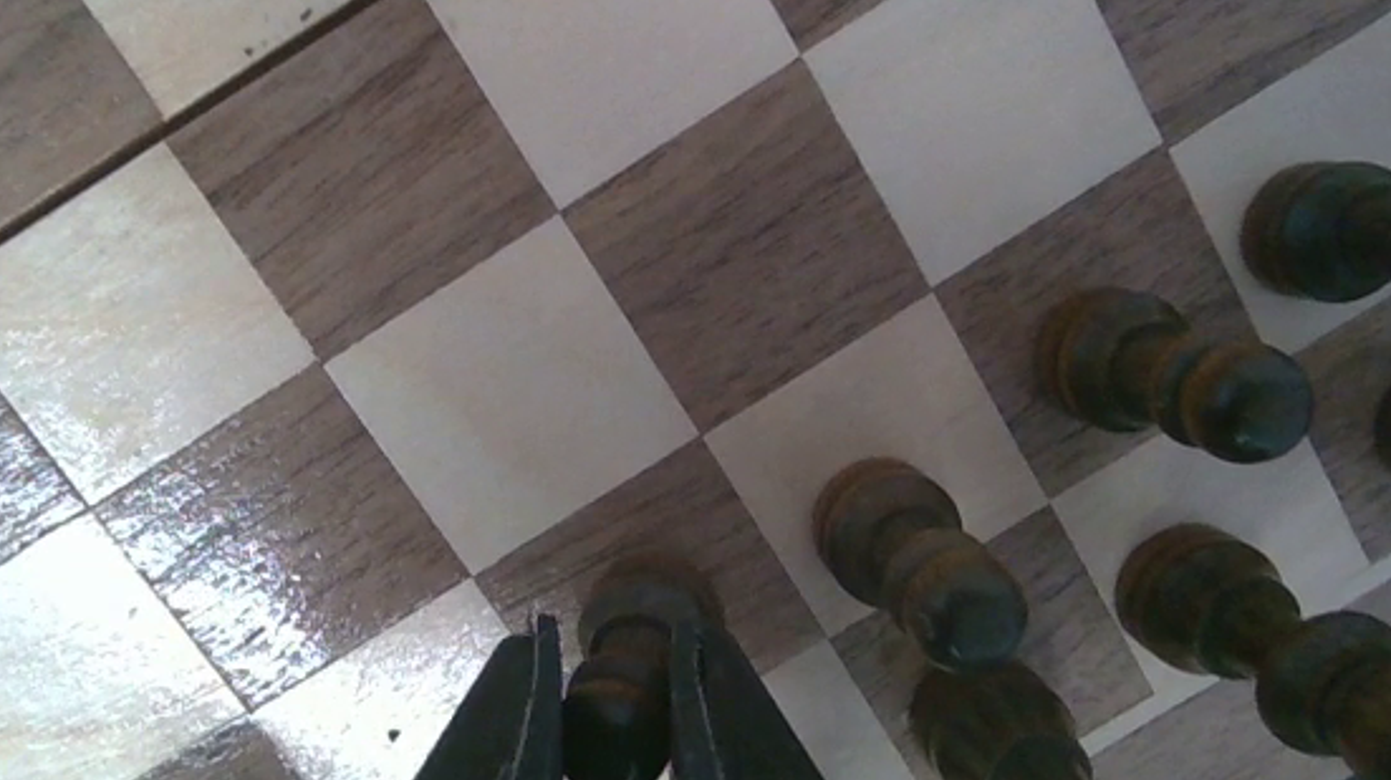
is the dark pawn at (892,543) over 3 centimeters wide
no
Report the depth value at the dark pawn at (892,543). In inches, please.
about 4.0 inches
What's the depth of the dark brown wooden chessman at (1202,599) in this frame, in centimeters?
about 10.8 centimeters
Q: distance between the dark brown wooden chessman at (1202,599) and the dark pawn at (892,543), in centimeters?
about 3.8 centimeters
